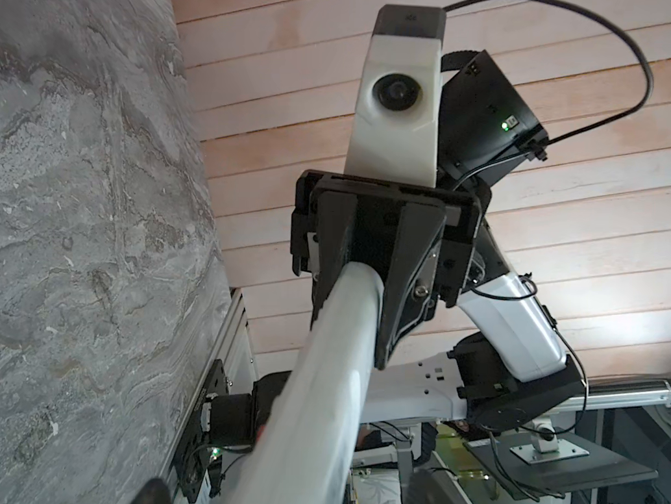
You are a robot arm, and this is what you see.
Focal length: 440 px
1. How far would my fingertips travel in a straight line to get to the remote at (319, 384)? Answer in centimetres. Leave out the unit.
2.6
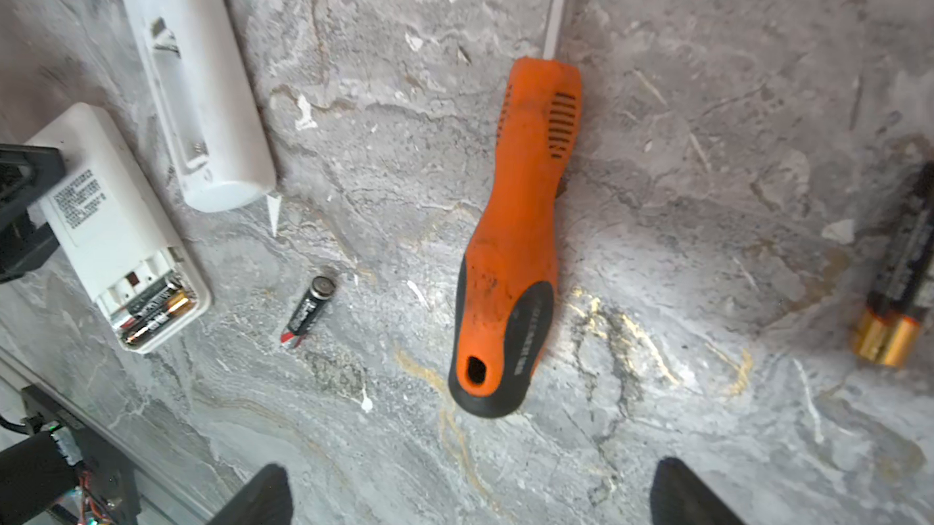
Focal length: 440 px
2. How far would my fingertips travel in a straight line to get to the small remote? Answer in centimetres. Leave out the unit.
24.5
